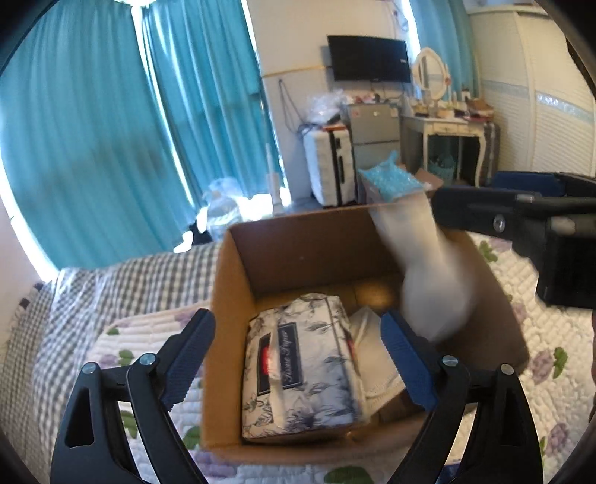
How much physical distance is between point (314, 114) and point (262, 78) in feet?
1.861

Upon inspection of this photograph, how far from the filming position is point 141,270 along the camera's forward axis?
1.218 ft

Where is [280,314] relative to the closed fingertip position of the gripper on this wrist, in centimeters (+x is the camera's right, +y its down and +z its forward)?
(-1.3, 1.8, 5.5)

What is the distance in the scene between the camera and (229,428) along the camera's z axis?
0.366 feet

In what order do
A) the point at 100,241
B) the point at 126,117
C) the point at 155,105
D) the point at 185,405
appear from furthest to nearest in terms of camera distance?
1. the point at 155,105
2. the point at 126,117
3. the point at 100,241
4. the point at 185,405

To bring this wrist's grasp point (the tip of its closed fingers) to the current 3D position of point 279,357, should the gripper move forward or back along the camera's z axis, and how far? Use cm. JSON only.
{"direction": "forward", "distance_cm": 2.2}

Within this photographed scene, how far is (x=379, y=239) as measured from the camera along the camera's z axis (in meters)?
0.230

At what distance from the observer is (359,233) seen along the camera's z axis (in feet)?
0.729

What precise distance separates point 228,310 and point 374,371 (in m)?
0.127

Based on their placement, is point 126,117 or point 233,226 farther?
point 126,117

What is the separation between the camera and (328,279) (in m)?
0.267

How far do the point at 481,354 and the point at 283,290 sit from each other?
0.226m

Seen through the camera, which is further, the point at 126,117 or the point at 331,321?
the point at 126,117

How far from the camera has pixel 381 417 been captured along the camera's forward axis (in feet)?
0.517

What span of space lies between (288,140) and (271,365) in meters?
1.934

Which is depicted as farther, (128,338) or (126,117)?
(126,117)

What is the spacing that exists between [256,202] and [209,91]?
1129mm

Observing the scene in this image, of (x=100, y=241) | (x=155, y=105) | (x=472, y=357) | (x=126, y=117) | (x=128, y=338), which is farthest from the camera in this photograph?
(x=155, y=105)

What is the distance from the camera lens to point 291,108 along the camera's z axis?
162.8 cm

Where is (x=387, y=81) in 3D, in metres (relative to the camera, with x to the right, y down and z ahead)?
(0.784, -1.458, 1.470)

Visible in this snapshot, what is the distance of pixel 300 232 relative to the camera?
21.4cm

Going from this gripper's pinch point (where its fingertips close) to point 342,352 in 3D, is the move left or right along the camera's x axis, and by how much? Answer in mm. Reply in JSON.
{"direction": "right", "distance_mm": 33}

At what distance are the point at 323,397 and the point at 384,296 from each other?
0.163m

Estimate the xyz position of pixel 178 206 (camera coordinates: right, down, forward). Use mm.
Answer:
(-991, -371, 1727)

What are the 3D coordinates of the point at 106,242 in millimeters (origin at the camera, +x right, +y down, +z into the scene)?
(-986, -40, 894)

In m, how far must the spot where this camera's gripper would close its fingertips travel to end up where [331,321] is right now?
0.051

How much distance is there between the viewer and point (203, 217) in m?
1.461
